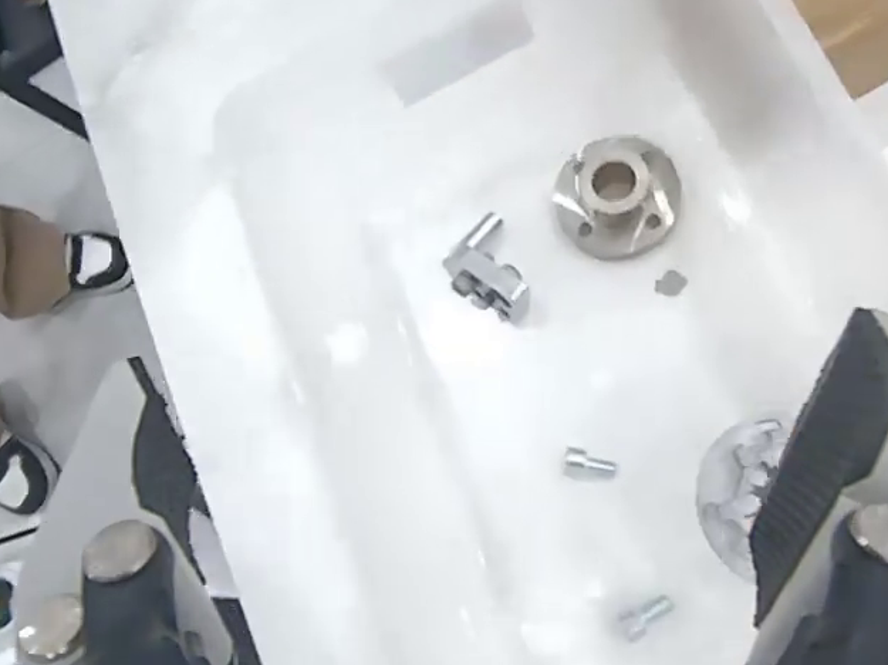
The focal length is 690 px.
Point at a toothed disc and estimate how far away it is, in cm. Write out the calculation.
Pixel: (728, 490)
Edge pixels: (717, 558), (751, 421)
Size in pixels = sqrt((751 - 717)^2 + (558 - 421)^2) = 141 px
Physical size ≈ 5.7 cm
Distance = focal length * physical size / size in pixels = 690 * 5.7 / 141 = 27.9 cm
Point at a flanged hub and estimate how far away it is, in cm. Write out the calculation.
Pixel: (605, 201)
Edge pixels: (556, 210), (679, 186)
Size in pixels = sqrt((679 - 556)^2 + (210 - 186)^2) = 125 px
Physical size ≈ 5.7 cm
Distance = focal length * physical size / size in pixels = 690 * 5.7 / 125 = 31.5 cm
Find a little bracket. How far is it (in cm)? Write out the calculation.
Pixel: (490, 270)
Edge pixels: (468, 232), (502, 318)
Size in pixels = sqrt((502 - 468)^2 + (318 - 232)^2) = 92 px
Physical size ≈ 4.4 cm
Distance = focal length * physical size / size in pixels = 690 * 4.4 / 92 = 33.0 cm
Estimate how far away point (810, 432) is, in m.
0.094
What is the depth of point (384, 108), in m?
0.285
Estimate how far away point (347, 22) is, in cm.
36.7
